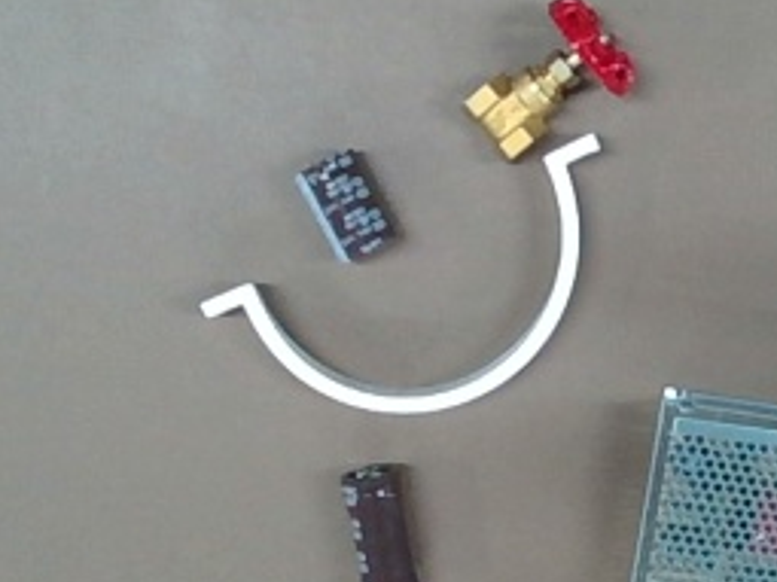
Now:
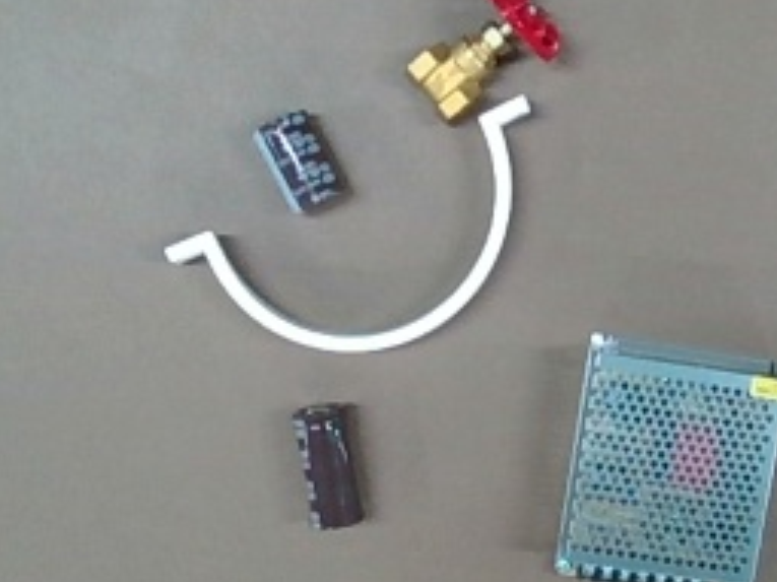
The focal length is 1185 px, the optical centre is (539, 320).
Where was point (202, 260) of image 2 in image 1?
[240, 313]
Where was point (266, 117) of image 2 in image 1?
[310, 158]
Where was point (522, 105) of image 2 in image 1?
[591, 142]
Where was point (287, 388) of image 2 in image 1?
[335, 449]
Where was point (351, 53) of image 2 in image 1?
[402, 84]
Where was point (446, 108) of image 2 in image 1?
[507, 146]
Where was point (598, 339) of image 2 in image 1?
[672, 394]
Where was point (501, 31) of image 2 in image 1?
[568, 63]
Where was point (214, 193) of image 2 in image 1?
[253, 239]
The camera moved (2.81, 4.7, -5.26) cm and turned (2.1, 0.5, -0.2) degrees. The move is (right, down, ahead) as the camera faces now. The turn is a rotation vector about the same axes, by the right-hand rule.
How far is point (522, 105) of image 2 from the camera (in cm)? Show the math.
Same point in image 1: (591, 142)
Lens distortion: small
Without the rotation = (591, 142) rotated by (-2.1, -0.5, 0.2) degrees = (581, 186)
Disparity in y = 186 - 105 = 81 px
Pixels from centre = 186 - 320 = -134 px
Depth = (focal length * move down - pixels from centre * move ahead) / disparity = (1185 * 4.7 - (-134) * (-5.26)) / 81 = (5569.5 - 704.84) / 81 = 4864.66 / 81 = 60.1 cm
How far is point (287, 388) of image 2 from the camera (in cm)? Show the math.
Same point in image 1: (335, 449)
Lens distortion: small
Without the rotation = (335, 449) rotated by (-2.1, -0.5, 0.2) degrees = (323, 493)
Disparity in y = 493 - 388 = 105 px
Pixels from centre = 493 - 320 = 173 px
Depth = (focal length * move down - pixels from centre * move ahead) / disparity = (1185 * 4.7 - 173 * (-5.26)) / 105 = (5569.5 - (-909.98)) / 105 = 6479.48 / 105 = 61.7 cm
